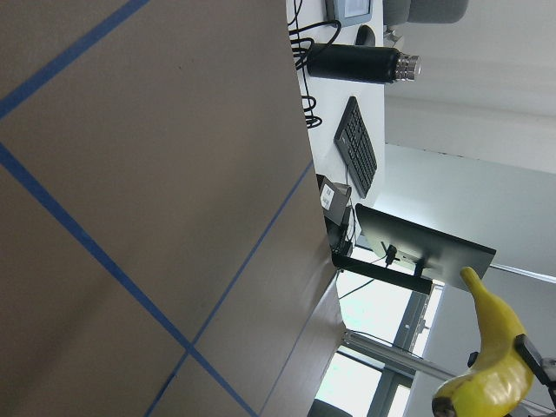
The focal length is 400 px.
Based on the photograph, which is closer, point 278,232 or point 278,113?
point 278,113

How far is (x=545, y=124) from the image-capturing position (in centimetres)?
214.2

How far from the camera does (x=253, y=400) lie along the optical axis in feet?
2.668

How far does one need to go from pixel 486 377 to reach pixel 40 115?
39.3 centimetres

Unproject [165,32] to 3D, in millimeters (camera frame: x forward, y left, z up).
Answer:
(387, 108, 171)

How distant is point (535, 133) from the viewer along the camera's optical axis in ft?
6.988

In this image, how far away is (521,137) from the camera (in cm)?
214.0

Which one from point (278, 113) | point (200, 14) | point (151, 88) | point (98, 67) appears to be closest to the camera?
point (98, 67)

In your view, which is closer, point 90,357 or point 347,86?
point 90,357

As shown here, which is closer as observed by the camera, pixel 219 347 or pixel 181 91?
pixel 181 91

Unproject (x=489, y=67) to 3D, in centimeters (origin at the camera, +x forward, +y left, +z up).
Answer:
(233.1, -122.6, 82.9)

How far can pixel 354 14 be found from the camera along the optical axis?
0.947 meters

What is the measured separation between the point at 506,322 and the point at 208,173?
1.167 feet

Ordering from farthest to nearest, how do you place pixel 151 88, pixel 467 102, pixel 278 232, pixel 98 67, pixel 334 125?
pixel 467 102 > pixel 334 125 > pixel 278 232 > pixel 151 88 > pixel 98 67

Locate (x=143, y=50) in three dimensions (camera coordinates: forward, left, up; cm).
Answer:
(37.1, 12.4, 14.7)

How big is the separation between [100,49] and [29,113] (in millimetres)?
80

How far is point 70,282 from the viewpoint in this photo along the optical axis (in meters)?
0.366

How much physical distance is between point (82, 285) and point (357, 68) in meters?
0.674

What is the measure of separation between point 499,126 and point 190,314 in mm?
2219

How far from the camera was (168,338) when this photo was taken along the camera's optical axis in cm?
51.5

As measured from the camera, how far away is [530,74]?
2229 mm

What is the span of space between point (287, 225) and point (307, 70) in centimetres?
36.4

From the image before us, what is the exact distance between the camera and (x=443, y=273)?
110.6 centimetres
